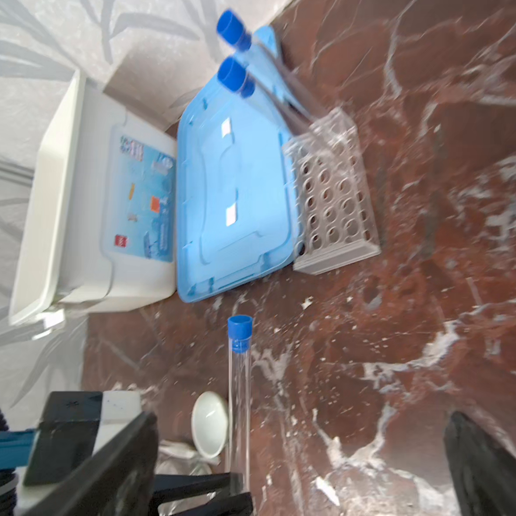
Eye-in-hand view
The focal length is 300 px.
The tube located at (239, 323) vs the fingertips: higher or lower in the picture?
higher
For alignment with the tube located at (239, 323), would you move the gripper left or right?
left
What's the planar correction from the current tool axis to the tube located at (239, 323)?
left: 1.4 inches; down: 1.5 inches
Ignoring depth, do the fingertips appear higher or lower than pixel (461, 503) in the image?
higher
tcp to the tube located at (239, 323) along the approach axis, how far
3.7 inches
